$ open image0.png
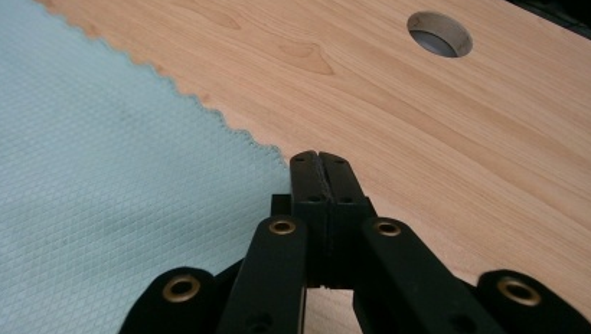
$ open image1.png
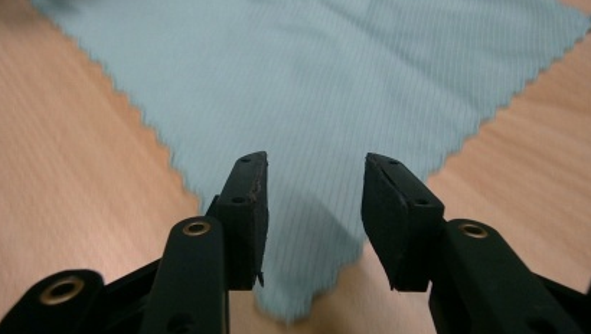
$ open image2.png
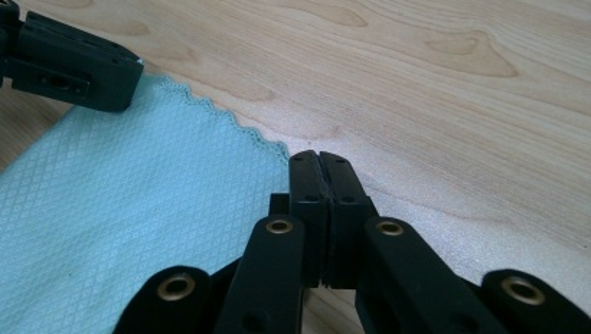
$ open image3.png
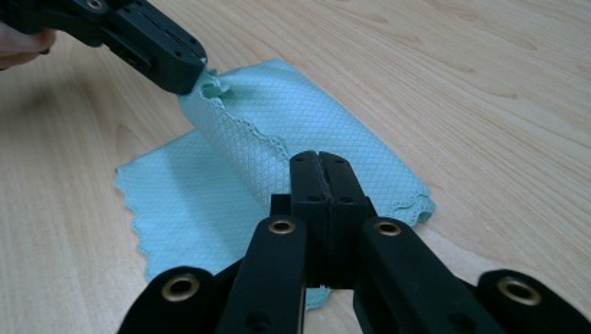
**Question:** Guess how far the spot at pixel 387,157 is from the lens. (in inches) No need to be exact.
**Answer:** 6

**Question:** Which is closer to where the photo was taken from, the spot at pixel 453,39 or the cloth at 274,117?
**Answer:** cloth at 274,117

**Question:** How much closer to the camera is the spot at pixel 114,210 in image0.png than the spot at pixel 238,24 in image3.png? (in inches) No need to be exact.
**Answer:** 5

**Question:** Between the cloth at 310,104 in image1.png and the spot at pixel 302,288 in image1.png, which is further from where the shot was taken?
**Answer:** cloth at 310,104 in image1.png

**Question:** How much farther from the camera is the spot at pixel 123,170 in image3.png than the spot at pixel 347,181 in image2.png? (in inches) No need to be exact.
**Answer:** 4

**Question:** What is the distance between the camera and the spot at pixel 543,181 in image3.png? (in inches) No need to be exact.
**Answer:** 7

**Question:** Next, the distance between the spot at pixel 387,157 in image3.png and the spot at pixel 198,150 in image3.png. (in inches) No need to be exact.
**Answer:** 4

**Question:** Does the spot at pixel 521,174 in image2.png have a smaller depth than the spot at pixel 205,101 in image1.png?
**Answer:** yes

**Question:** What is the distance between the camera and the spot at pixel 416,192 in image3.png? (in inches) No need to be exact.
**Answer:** 6

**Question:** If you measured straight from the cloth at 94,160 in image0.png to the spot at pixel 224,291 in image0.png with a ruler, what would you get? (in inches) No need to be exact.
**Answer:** 5

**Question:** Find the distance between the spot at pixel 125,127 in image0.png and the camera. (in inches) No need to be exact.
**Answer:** 6

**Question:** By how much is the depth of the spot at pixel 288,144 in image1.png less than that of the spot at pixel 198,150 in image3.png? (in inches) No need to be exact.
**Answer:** 2

